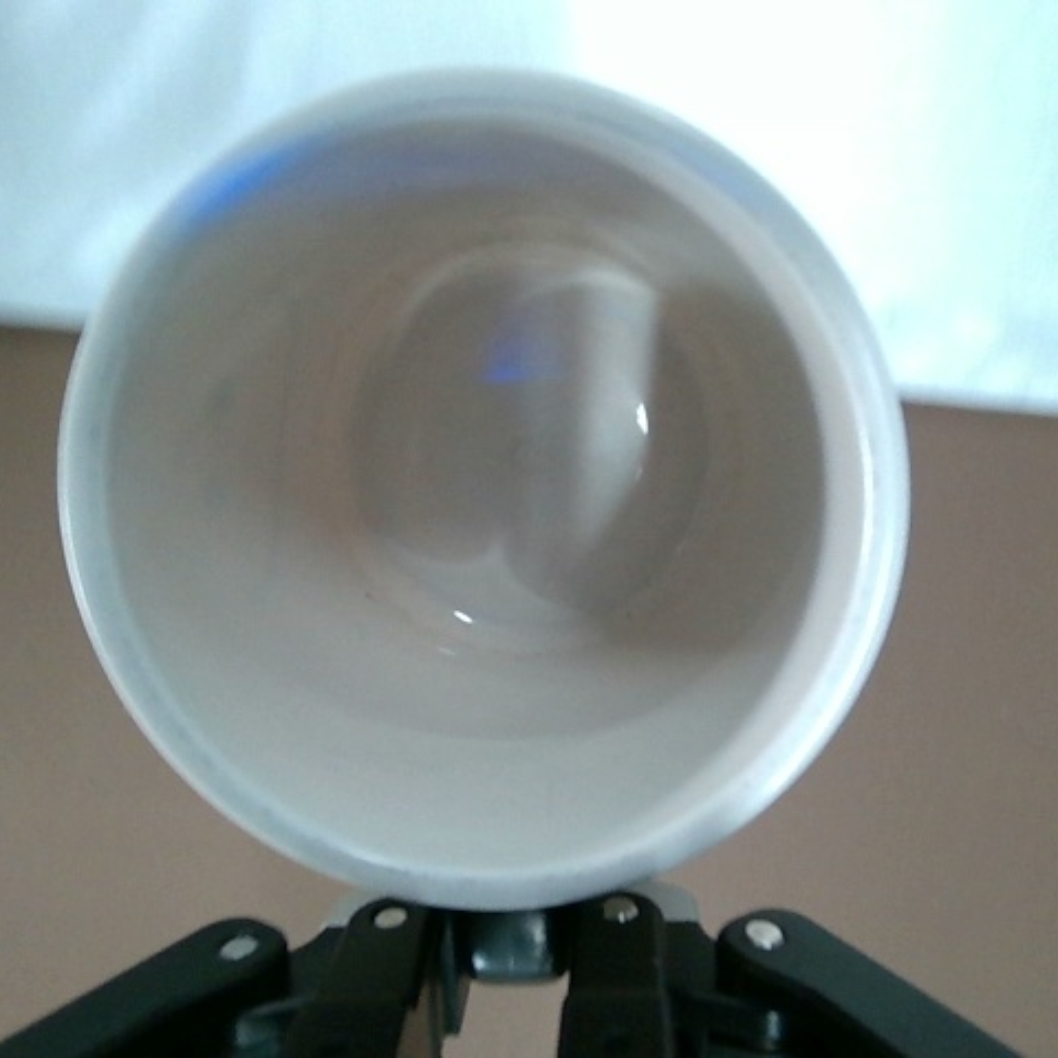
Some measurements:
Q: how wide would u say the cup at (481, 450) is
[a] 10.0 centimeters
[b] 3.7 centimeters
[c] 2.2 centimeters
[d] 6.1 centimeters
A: a
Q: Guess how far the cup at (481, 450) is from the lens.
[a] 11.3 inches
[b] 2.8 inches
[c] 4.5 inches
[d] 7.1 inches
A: d
